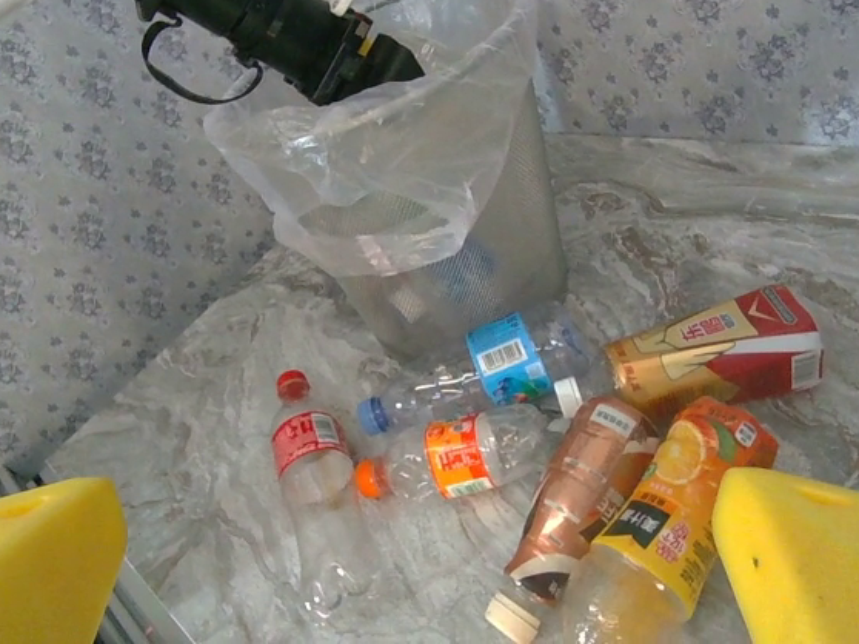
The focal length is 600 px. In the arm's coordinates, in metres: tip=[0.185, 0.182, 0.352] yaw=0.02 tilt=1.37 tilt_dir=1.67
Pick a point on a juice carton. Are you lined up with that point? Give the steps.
Juice carton: at (721, 344)
Going straight down, the gripper lands: below the image
Error right in the image ~ 0.125 m
Error up in the image ~ 0.245 m
Image right, in the arm's axes = (cos(yaw), sin(yaw)) = (cos(0.02), sin(0.02)) = (1.000, 0.020)
Image up, in the arm's axes = (-sin(yaw), cos(yaw)) = (-0.020, 1.000)
Move = error right * image right + error up * image up = 0.125 * (1.000, 0.020) + 0.245 * (-0.020, 1.000) = (0.120, 0.247) m
Goal = tip + move = (0.185, 0.182) + (0.120, 0.247) = (0.305, 0.429) m
Length of the move = sqrt(0.120**2 + 0.247**2) = 0.275 m
Lined up (within 0.02 m)? 0.275 >= 0.02, so no
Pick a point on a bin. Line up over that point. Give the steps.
Bin: at (511, 197)
Going straight down, the gripper lands: below the image
Error right in the image ~ 0.017 m
Error up in the image ~ 0.357 m
Image right, in the arm's axes = (cos(yaw), sin(yaw)) = (cos(0.02), sin(0.02)) = (1.000, 0.020)
Image up, in the arm's axes = (-sin(yaw), cos(yaw)) = (-0.020, 1.000)
Move = error right * image right + error up * image up = 0.017 * (1.000, 0.020) + 0.357 * (-0.020, 1.000) = (0.010, 0.357) m
Goal = tip + move = (0.185, 0.182) + (0.010, 0.357) = (0.195, 0.539) m
Length of the move = sqrt(0.010**2 + 0.357**2) = 0.357 m
Lined up before the move (within 0.02 m)? 0.357 >= 0.02, so no
